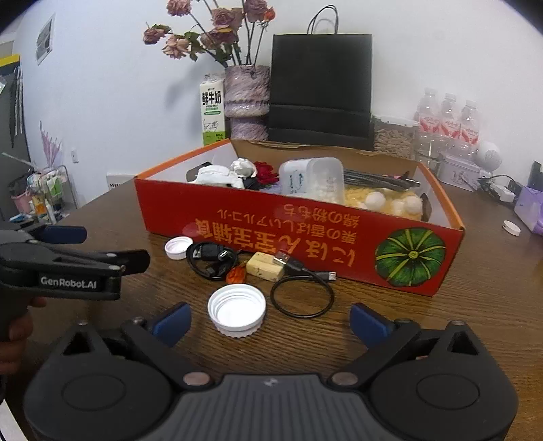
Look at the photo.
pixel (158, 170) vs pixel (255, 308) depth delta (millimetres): 108
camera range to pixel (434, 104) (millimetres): 481
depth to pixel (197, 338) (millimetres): 170
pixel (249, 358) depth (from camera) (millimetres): 157
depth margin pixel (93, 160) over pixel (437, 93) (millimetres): 649
